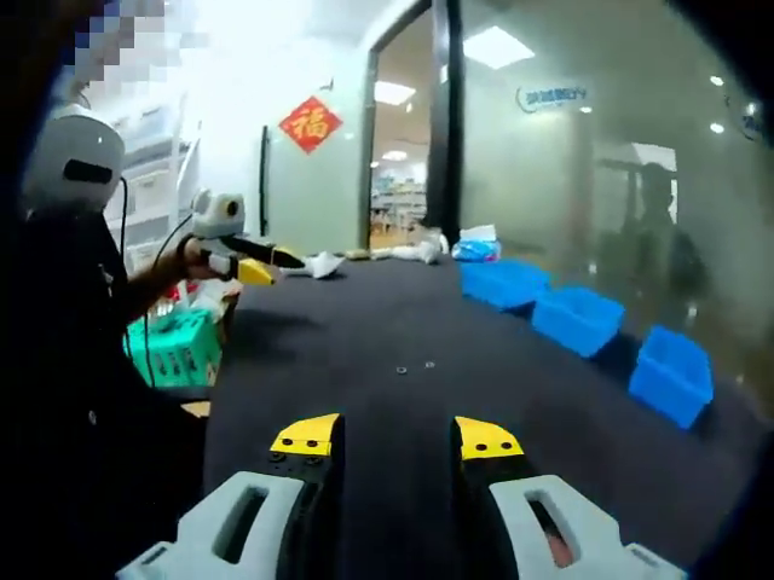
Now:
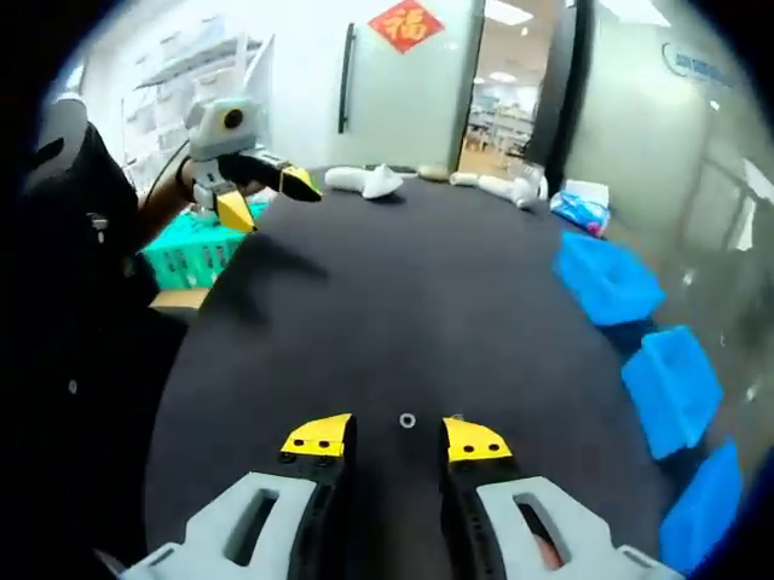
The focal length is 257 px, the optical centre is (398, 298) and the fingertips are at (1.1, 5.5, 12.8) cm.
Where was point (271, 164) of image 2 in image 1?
[260, 245]
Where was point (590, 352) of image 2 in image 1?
[503, 330]
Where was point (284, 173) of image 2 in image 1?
[275, 250]
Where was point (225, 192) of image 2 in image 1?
[243, 258]
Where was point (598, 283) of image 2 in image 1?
[495, 285]
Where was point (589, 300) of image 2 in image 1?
[493, 298]
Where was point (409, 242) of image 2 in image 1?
[359, 297]
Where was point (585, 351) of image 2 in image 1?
[500, 332]
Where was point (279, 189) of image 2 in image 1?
[271, 262]
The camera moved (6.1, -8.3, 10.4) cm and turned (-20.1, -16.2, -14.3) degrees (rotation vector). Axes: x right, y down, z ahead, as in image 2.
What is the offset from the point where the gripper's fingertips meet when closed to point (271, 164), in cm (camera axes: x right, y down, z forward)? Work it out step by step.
Same point in image 1: (260, 245)
Lens distortion: too large to triangulate
Depth by eye ≈ 21.4 cm
Right of the camera ≈ -13.1 cm
Down from the camera ≈ -13.7 cm
Offset = (right, down, depth) - fingertips = (-13.1, -13.7, 21.4) - (1.1, 5.5, 12.8) = (-14.2, -19.2, 8.6) cm
Between the fingers? no
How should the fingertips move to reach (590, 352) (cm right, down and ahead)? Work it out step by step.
Same point in image 1: (503, 330)
Lens distortion: too large to triangulate
Depth by eye ≈ 20.0 cm
Right of the camera ≈ 19.2 cm
Down from the camera ≈ 5.4 cm
Offset = (right, down, depth) - fingertips = (19.2, 5.4, 20.0) - (1.1, 5.5, 12.8) = (18.1, -0.1, 7.2) cm
Between the fingers? no
